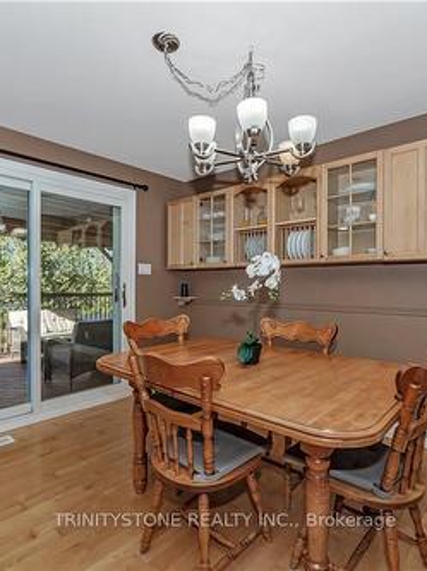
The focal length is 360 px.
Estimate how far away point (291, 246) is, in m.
3.15
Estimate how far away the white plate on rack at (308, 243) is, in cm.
304.5
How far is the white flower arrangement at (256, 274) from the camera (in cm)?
213.7
